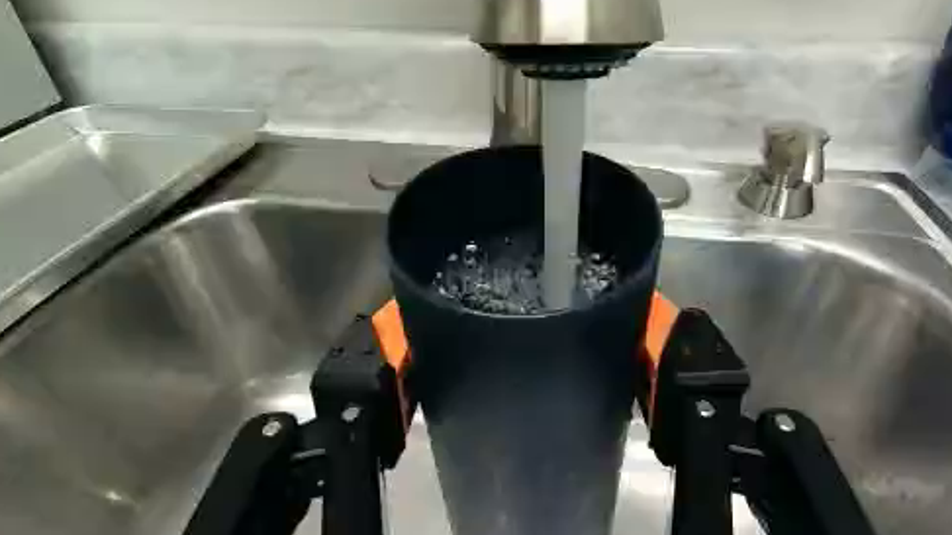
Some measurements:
The estimated depth of the faucet near 776,189 from the camera is thirty-four centimetres.
Judging from the image, the faucet near 776,189 is about seven centimetres long.
The depth of the metal tray is thirty-six centimetres.
